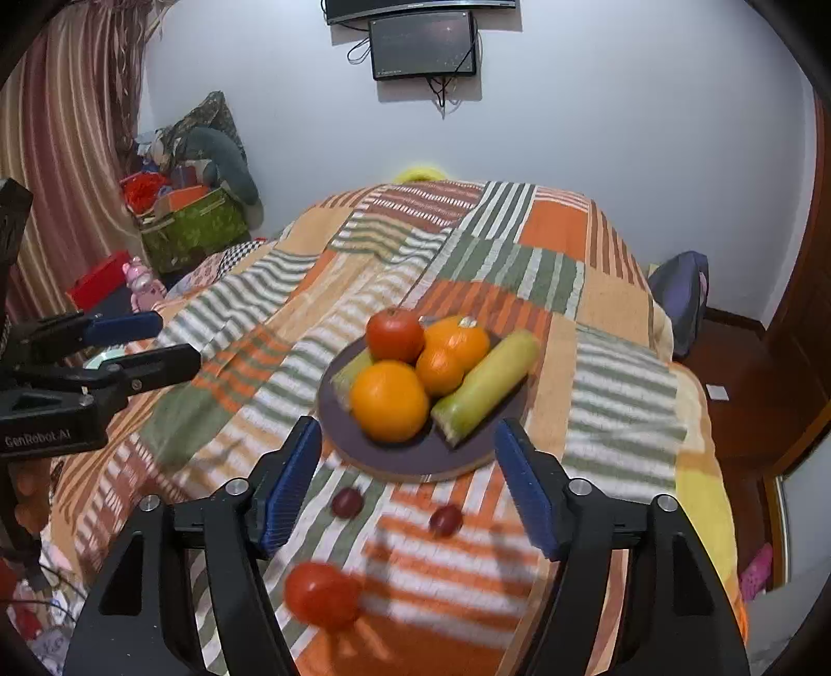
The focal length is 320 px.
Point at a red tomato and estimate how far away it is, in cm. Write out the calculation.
Position in the image: (394, 334)
Endpoints: (365, 332), (424, 338)
Span in the image = √((424 − 365)² + (338 − 332)²) = 59 px
True span ≈ 4.9 cm
Depth = focal length × true span ÷ span in the image = 320 × 4.9 ÷ 59 = 26.6 cm
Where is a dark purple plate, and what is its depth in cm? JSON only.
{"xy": [384, 459], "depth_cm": 23.9}
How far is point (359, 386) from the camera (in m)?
0.24
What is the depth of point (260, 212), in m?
1.52
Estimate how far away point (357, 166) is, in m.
1.25
